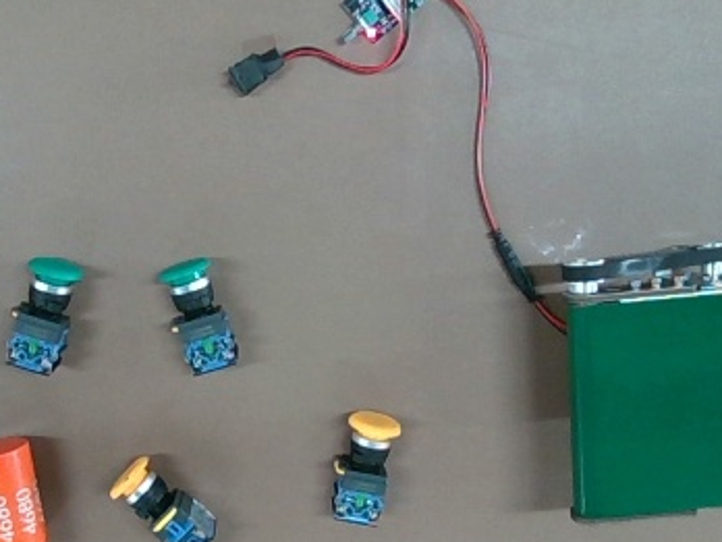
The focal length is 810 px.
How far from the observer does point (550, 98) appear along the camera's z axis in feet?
1.938

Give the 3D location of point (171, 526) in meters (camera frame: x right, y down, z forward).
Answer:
(-0.138, 0.185, 0.564)

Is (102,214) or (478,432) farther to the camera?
(478,432)

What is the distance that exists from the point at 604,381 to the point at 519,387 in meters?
0.079

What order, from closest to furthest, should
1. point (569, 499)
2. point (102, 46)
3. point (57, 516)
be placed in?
point (102, 46)
point (57, 516)
point (569, 499)

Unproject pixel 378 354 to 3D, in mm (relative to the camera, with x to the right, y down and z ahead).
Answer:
(12, 62, 600)

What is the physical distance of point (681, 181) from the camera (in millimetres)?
608

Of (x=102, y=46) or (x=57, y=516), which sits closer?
(x=102, y=46)

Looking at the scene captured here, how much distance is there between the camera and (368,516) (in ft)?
1.906

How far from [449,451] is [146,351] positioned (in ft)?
0.789

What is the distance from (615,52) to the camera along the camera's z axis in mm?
592

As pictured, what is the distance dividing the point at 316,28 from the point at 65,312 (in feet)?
0.892

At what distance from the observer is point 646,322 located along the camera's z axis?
545 millimetres

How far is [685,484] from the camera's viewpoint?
1.832 ft

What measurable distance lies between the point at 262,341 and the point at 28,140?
22.2 centimetres

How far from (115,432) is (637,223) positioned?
0.416 m

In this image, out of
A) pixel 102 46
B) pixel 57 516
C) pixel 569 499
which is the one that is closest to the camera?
pixel 102 46

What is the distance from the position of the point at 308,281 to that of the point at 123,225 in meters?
0.140

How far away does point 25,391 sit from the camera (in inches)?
22.66

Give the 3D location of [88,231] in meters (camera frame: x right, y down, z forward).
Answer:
(-0.198, -0.029, 0.567)

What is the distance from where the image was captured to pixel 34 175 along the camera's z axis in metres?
0.557

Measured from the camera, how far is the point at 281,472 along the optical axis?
0.604 m

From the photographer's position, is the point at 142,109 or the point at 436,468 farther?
the point at 436,468
